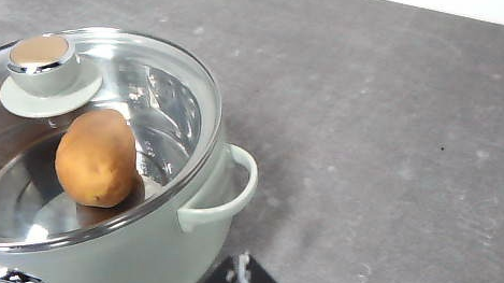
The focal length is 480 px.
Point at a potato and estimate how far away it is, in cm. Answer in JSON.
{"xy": [96, 152], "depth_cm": 38.3}
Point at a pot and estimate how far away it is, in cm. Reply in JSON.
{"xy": [36, 263], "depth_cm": 29.2}
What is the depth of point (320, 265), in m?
0.426
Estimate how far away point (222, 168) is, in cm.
35.0
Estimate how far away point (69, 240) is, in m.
0.289
